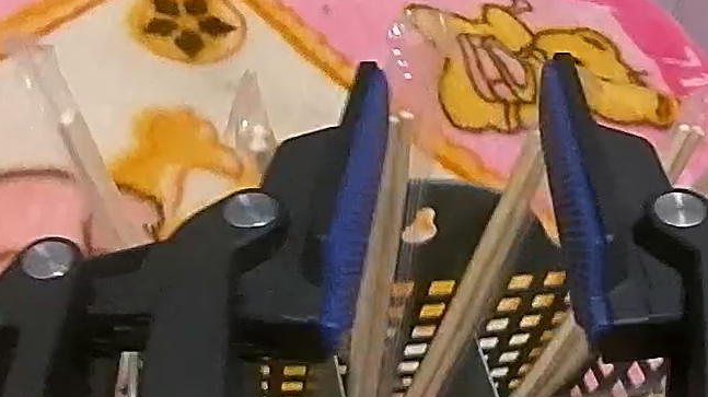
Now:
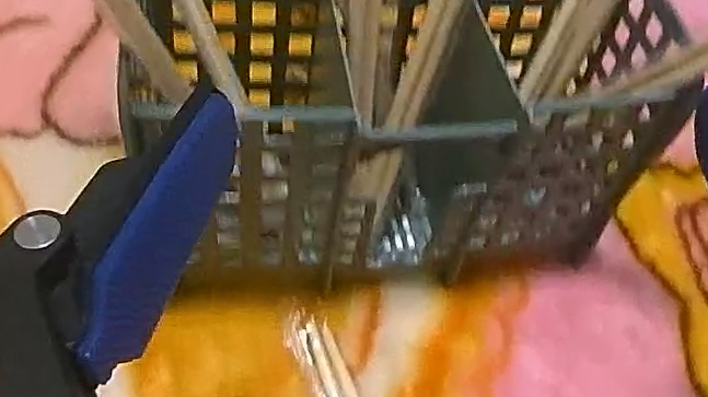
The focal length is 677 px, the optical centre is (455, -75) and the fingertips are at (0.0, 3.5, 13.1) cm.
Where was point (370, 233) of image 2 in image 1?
out of view
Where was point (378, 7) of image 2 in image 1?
[379, 346]
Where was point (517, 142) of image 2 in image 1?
out of view
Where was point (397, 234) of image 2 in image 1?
out of view
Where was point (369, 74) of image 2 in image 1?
out of view
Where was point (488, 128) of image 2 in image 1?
out of view
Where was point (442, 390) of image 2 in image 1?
out of view
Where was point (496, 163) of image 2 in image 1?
out of view
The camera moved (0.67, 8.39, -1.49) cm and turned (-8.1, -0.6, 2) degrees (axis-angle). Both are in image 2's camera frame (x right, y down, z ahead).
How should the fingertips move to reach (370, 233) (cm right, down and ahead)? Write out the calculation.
Match in image 1: out of view, so can't triangulate
Estimated depth ~ 21.2 cm
Right of the camera ~ -2.9 cm
Down from the camera ~ 10.5 cm
From the fingertips = (right, down, depth) - fingertips = (-2.9, 10.5, 21.2) - (0.0, 3.5, 13.1) = (-2.9, 7.0, 8.1) cm
Would the fingertips close on that exact spot? no
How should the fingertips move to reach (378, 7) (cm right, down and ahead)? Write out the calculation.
Match in image 1: (379, 346)
Lens distortion: too large to triangulate
Estimated depth ~ 21.5 cm
Right of the camera = (x - centre x) * depth / focal length = (378 - 455) * 21.5 / 677 = -2.4 cm
Down from the camera = (y - centre y) * depth / focal length = (7 - (-75)) * 21.5 / 677 = 2.6 cm
From the fingertips = (right, down, depth) - fingertips = (-2.4, 2.6, 21.5) - (0.0, 3.5, 13.1) = (-2.4, -0.9, 8.4) cm
Would the fingertips close on that exact spot? no
